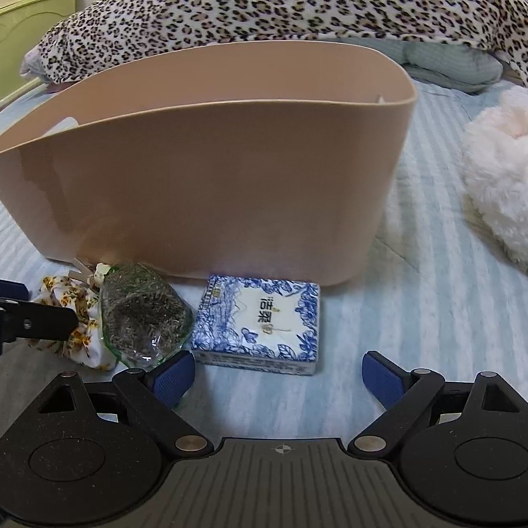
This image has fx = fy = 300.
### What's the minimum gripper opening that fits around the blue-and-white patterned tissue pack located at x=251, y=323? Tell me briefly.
Just about 62 mm.

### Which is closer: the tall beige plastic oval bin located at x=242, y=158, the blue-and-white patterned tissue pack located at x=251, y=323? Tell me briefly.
Should be the tall beige plastic oval bin.

